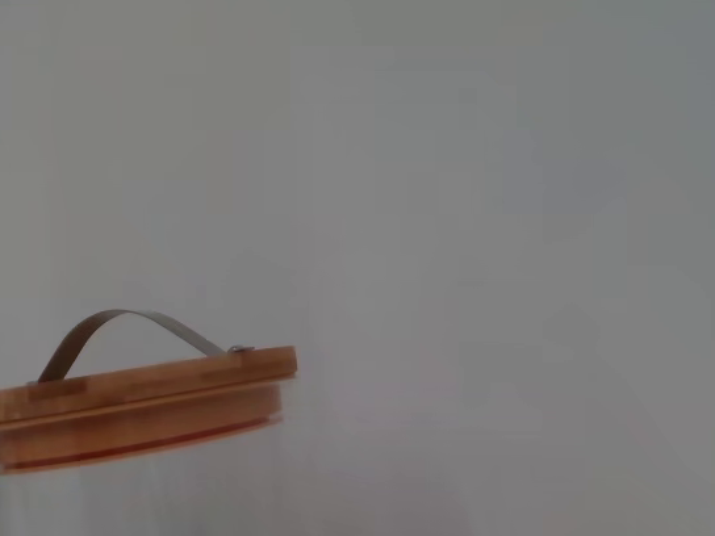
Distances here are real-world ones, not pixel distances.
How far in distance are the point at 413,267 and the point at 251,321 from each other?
0.088m

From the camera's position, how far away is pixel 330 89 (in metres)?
0.415

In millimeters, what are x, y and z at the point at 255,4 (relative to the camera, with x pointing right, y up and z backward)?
(-54, 139, -428)

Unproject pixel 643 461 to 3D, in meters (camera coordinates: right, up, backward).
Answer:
(0.133, -0.091, -0.369)

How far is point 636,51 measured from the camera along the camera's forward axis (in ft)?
1.265

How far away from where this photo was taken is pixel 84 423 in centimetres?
28.1

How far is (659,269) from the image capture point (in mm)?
374

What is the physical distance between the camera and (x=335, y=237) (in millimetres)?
407

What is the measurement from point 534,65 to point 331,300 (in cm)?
15.5

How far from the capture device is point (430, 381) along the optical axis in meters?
0.391

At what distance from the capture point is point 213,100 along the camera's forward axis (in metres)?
0.427

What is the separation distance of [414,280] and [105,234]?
0.168m

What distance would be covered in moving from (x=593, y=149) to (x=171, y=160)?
218 millimetres

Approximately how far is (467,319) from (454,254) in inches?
1.31

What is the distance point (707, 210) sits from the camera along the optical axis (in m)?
0.372

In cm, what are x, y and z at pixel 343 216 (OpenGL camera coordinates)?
(-0.7, 2.7, -40.7)

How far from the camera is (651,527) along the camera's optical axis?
365 mm

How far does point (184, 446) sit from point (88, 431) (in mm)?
34
